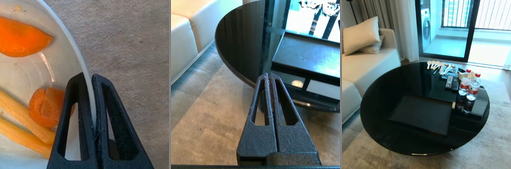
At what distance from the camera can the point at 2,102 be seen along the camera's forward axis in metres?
0.150

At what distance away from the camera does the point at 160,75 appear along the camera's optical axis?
73.6cm

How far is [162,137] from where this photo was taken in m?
0.774

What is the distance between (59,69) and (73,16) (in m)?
0.605

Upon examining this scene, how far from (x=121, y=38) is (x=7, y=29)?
613 millimetres

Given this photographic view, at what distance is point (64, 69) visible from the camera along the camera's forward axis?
0.473ft

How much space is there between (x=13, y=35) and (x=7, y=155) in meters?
0.075

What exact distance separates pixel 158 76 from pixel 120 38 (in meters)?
0.151

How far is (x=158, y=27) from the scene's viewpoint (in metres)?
0.711

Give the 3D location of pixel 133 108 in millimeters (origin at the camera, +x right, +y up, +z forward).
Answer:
(145, -72, 761)

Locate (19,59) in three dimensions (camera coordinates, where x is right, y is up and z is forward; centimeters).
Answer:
(-3.9, 1.5, 14.9)

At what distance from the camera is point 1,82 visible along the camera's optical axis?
6.01 inches

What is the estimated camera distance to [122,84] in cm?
74.9

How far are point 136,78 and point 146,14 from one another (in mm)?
180

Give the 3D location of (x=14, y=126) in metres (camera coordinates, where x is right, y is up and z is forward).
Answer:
(-0.043, -0.026, 0.152)

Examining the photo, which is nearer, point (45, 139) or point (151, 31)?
point (45, 139)

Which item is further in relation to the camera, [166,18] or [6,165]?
[166,18]

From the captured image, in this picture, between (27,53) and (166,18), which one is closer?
(27,53)

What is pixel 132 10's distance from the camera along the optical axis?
2.322ft

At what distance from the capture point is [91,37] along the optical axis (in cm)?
73.0
